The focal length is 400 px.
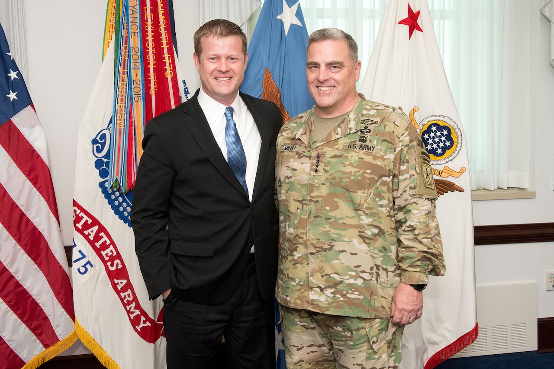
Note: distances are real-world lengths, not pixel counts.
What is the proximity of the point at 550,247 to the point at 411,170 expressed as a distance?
188cm

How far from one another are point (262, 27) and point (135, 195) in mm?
1121

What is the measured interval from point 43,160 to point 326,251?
4.93 feet

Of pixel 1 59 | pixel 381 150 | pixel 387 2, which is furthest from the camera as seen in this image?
pixel 387 2

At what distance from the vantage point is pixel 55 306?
2025 mm

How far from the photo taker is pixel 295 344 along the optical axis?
1.51 m

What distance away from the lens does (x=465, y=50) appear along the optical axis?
249 centimetres

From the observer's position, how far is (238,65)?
1519 millimetres

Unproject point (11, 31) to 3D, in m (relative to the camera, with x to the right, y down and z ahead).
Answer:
(-1.41, -0.81, 2.10)

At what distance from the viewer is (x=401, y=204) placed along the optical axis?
54.1 inches

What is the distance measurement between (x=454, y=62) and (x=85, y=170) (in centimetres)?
224

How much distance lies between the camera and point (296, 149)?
1501mm

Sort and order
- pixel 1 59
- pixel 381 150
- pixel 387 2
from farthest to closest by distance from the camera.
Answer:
pixel 387 2 → pixel 1 59 → pixel 381 150

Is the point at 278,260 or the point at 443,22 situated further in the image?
the point at 443,22

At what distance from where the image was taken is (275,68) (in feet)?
6.77

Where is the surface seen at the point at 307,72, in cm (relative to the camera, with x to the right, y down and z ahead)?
(12, -43, 152)

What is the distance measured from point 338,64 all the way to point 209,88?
0.49 meters

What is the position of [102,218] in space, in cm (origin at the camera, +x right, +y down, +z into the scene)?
(-87, 17, 197)

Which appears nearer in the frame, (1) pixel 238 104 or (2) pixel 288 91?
(1) pixel 238 104

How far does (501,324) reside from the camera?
8.35 ft

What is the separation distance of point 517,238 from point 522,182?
0.36 metres

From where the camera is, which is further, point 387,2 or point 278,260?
point 387,2

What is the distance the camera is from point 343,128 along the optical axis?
1446 mm
